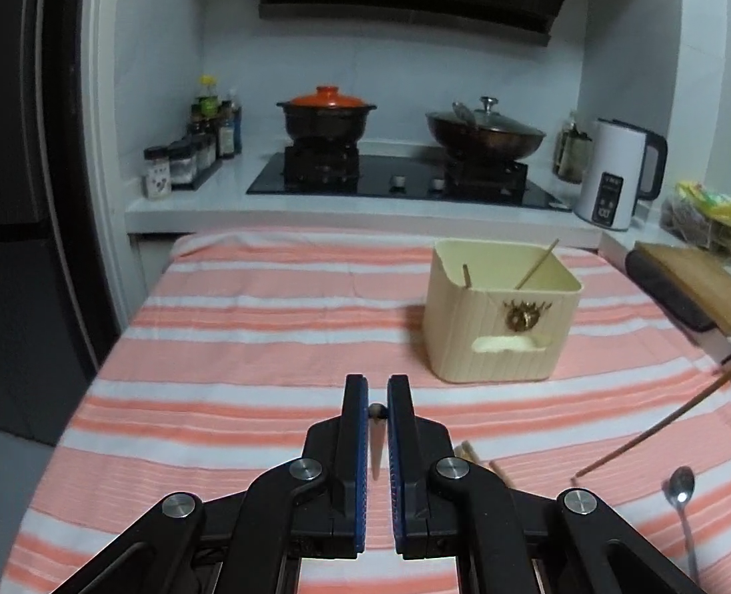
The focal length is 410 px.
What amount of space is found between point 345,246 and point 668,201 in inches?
34.03

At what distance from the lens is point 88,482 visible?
0.962 feet

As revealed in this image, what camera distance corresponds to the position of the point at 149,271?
0.813 meters

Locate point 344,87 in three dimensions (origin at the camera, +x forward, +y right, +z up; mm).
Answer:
(1166, -68, 653)

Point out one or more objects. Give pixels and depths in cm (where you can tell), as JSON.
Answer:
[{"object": "wooden chopstick", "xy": [377, 429]}, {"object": "cream utensil box", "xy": [499, 321], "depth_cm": 41.8}]

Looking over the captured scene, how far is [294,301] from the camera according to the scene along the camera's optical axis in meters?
0.588

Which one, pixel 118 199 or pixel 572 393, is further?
pixel 118 199

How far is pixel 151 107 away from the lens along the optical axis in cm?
79.1

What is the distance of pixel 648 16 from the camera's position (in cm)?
73.8

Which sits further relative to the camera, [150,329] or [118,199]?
[118,199]

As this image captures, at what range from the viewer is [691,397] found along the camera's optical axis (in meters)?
0.423

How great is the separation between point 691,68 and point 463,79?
72.2 cm

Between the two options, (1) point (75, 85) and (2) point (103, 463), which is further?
(1) point (75, 85)

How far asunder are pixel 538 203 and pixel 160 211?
845 millimetres

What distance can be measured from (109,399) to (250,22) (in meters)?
1.160

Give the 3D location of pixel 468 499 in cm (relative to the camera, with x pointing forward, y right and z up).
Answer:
(6.8, 1.9, -3.8)

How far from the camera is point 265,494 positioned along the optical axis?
6.9 centimetres

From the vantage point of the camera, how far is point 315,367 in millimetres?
469
